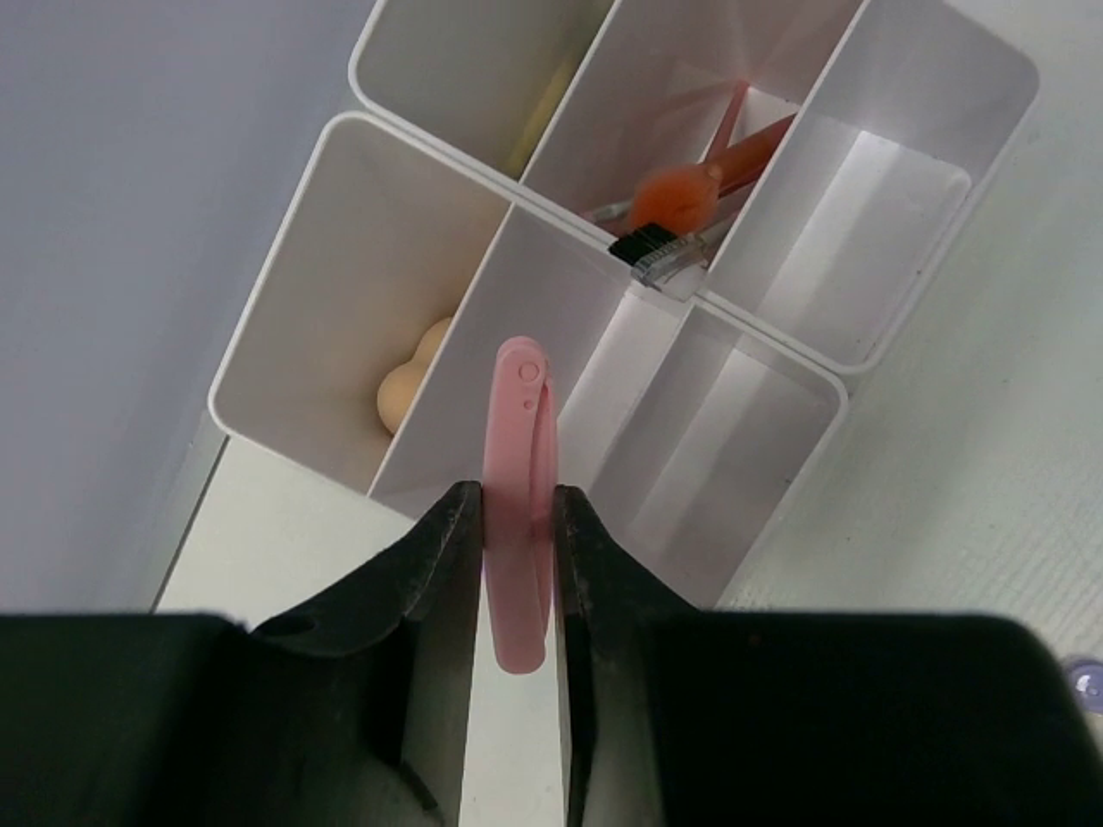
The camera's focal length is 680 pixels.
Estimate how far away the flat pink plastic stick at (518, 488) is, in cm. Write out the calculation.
True size ≈ 7.2 cm
Edge pixels: (511, 672), (524, 337)
Size in pixels = √((524 - 511)² + (672 - 337)²) = 335 px
Depth = focal length · true size / size in pixels = 680 · 7.2 / 335 = 14.6 cm
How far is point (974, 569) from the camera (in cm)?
23.3
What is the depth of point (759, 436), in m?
0.258
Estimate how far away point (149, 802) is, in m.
0.030
